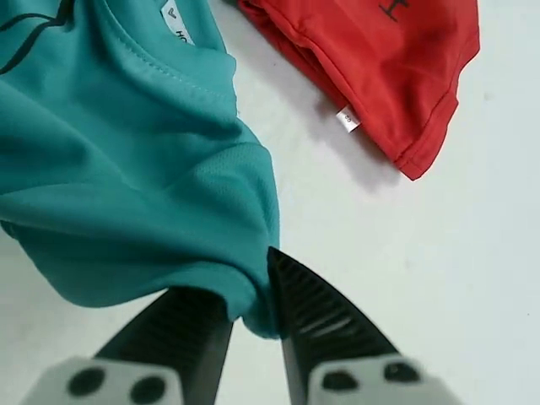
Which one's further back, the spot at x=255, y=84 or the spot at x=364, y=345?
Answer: the spot at x=255, y=84
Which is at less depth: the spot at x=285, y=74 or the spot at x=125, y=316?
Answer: the spot at x=125, y=316
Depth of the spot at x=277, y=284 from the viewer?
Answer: 117 mm
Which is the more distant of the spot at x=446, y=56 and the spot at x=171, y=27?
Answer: the spot at x=446, y=56
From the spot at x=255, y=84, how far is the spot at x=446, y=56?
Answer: 133 mm
